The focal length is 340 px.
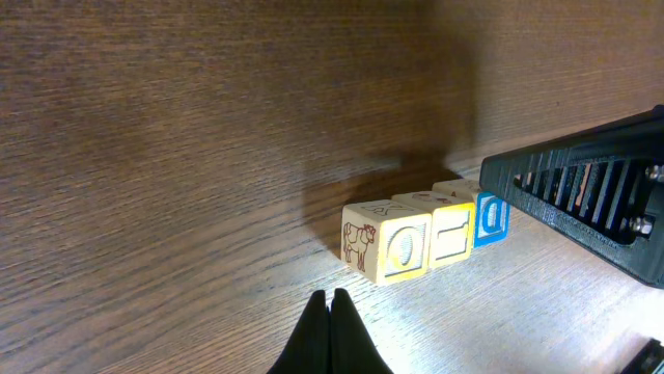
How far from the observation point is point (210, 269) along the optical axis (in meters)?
0.14

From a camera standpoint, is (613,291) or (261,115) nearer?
(261,115)

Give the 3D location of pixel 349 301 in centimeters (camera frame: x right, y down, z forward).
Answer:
(0.4, 2.8, 8.4)

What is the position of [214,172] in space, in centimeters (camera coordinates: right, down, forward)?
(-4.7, -0.6, 13.3)

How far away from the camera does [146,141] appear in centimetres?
12.0

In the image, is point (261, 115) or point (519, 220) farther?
point (519, 220)

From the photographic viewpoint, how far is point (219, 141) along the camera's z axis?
5.20 inches

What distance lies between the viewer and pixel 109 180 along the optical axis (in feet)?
0.38

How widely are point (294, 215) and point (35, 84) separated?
0.329 feet

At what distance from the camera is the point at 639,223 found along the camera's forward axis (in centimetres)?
13.7

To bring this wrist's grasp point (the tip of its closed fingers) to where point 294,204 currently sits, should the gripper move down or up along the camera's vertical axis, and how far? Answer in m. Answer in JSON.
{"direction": "up", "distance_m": 0.026}

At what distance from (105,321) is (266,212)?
2.80 inches

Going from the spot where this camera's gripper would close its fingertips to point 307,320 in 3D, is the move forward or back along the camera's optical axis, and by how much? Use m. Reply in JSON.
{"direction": "back", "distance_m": 0.022}

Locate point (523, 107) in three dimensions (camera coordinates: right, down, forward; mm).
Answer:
(130, -55, 228)

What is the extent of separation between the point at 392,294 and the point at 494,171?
8.8 cm

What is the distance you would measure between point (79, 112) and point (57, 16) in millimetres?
29

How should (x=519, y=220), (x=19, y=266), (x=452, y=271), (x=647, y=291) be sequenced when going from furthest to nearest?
(x=647, y=291)
(x=519, y=220)
(x=452, y=271)
(x=19, y=266)

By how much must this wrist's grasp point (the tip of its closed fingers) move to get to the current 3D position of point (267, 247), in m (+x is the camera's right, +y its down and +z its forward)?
(-0.028, -0.007, 0.055)

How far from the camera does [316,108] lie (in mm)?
151

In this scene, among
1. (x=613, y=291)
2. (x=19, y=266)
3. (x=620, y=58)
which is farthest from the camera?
(x=613, y=291)

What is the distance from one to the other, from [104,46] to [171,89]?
0.02m

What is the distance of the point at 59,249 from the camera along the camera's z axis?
0.11 metres

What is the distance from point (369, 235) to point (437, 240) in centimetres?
3.6

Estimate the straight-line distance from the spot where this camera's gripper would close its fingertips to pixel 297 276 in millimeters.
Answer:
68

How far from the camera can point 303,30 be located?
0.464 ft

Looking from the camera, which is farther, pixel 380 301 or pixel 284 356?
pixel 380 301

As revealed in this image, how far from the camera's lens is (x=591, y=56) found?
0.26m
